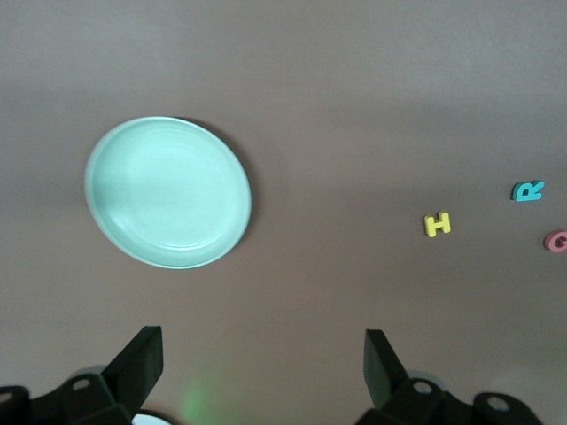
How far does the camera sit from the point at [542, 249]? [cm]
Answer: The camera is 50.1 centimeters from the point at [542, 249].
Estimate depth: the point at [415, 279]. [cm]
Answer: Approximately 51.2 centimeters.
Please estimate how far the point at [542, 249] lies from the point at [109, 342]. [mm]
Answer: Roughly 677 millimeters in a straight line.
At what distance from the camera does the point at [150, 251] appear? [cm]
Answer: I'd say 46.4 centimeters.
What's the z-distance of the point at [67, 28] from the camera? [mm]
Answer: Its depth is about 373 millimeters.
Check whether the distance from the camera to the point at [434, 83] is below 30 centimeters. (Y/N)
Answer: N
